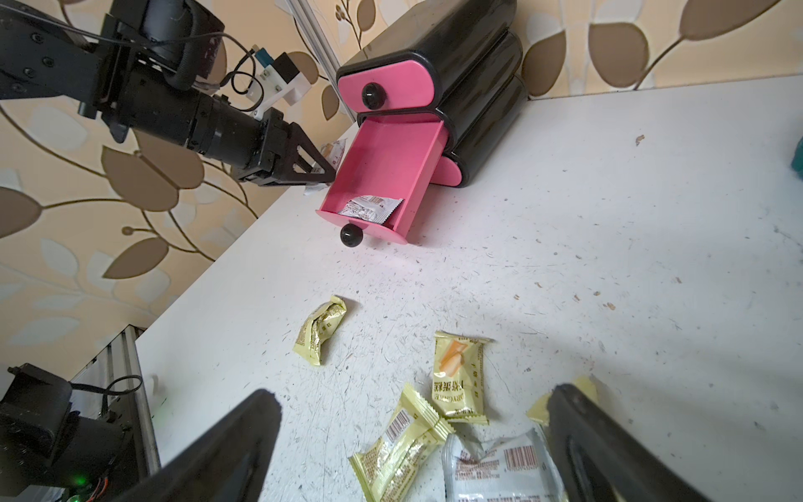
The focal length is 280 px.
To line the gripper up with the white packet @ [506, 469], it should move 6.7 cm to the right and 12.6 cm down.
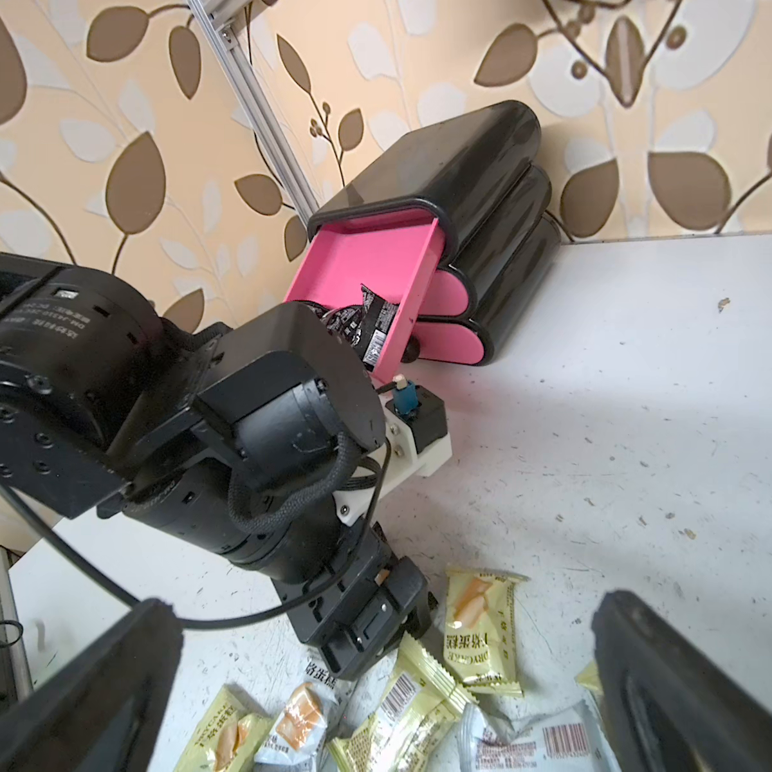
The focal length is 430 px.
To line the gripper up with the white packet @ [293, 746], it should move 5.1 cm to the left and 21.2 cm down.
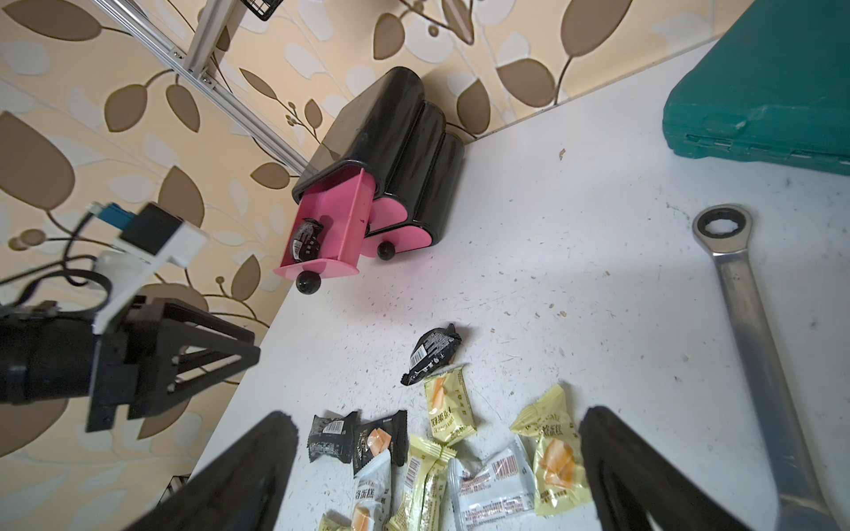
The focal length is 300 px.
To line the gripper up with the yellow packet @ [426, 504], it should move 0.5 cm to the left and 20.6 cm down.
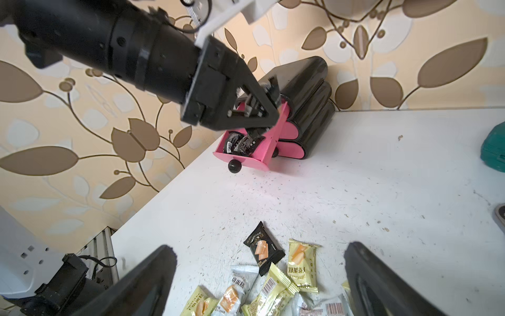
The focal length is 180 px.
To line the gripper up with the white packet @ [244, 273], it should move 2.1 cm to the left and 22.4 cm down.
